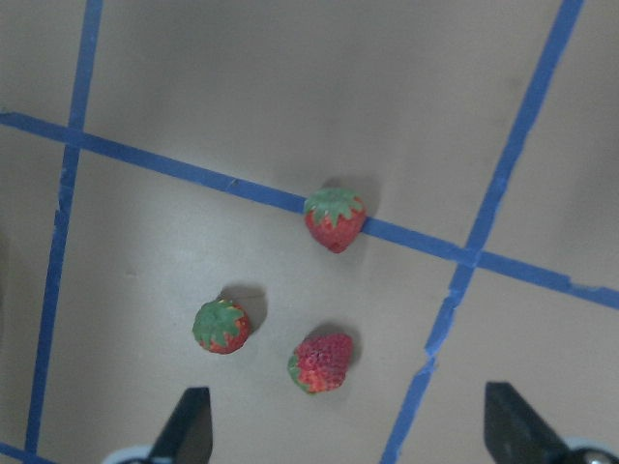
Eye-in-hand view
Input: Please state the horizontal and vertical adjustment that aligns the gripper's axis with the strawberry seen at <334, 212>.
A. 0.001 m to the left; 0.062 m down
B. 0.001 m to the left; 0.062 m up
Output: B
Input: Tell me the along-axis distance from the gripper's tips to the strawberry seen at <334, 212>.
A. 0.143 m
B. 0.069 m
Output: B
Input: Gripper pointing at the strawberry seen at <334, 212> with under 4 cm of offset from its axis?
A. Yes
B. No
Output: B
